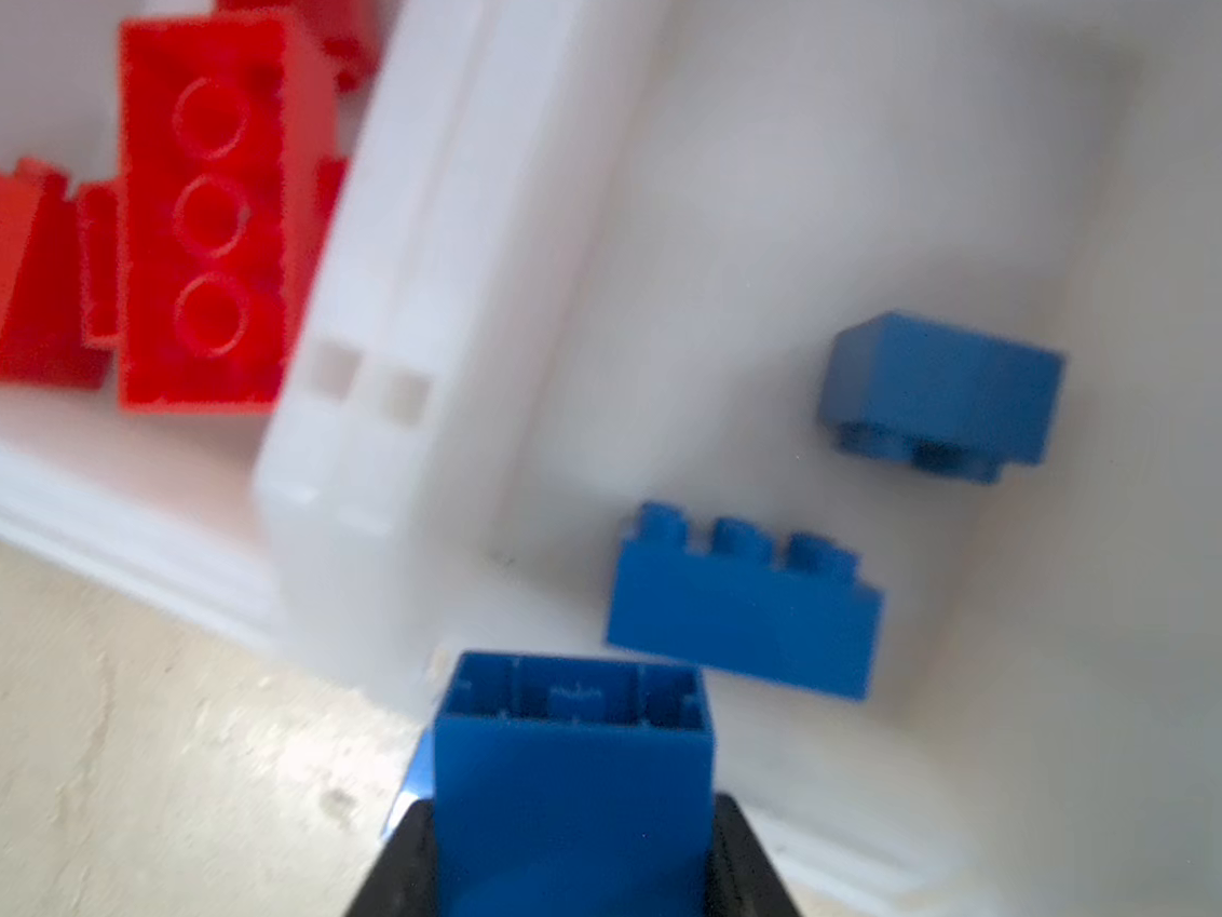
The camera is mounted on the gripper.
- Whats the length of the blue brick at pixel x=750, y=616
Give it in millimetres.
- My estimate is 48 millimetres.
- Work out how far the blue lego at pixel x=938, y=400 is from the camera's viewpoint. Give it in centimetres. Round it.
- 13 centimetres from the camera.
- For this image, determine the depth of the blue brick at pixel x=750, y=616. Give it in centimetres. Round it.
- Depth: 13 centimetres.
